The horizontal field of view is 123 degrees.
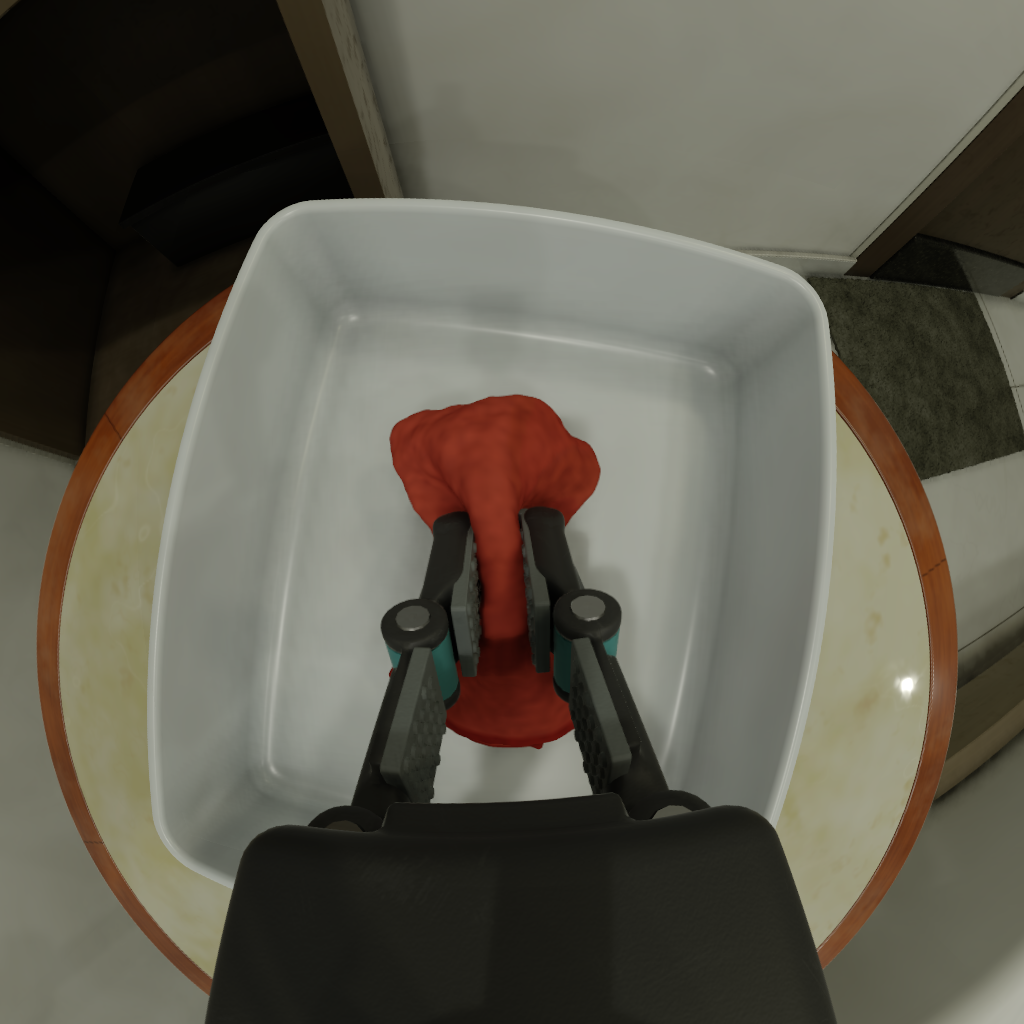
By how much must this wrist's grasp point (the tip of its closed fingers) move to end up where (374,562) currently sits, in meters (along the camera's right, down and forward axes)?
(-0.059, 0.006, 0.073)

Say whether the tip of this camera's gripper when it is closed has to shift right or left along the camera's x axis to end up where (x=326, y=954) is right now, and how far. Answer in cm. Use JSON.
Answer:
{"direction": "left", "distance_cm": 1.7}

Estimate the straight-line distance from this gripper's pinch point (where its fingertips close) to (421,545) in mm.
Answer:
83

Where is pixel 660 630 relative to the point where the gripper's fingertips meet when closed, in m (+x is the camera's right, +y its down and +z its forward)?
(0.070, 0.037, 0.069)

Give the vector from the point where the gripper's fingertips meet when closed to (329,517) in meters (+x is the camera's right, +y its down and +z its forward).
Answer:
(-0.082, -0.014, 0.075)

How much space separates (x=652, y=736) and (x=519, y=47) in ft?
1.972

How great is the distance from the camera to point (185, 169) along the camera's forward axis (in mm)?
572

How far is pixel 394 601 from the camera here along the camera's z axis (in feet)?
0.676

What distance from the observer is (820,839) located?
0.625 ft

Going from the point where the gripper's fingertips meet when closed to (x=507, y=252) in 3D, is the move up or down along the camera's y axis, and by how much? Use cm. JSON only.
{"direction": "up", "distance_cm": 12.3}

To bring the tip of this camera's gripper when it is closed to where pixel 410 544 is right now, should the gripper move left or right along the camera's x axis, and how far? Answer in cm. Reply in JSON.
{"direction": "left", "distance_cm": 4.2}

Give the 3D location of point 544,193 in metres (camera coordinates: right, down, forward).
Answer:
(0.047, -0.456, 0.579)

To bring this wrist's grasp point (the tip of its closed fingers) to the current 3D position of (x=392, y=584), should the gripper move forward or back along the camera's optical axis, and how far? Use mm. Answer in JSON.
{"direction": "forward", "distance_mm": 72}

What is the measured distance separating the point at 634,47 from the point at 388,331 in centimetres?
46.9

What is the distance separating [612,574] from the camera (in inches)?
8.16

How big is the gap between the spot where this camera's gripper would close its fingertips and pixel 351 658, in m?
0.109

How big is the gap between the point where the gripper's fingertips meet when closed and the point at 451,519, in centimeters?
2.0

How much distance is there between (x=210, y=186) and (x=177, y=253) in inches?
8.22

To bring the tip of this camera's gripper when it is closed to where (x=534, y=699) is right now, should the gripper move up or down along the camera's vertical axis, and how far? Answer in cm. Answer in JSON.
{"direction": "down", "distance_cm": 3.6}

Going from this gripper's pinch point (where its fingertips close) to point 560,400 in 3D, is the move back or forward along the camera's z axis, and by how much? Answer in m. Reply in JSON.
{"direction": "forward", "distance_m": 0.082}
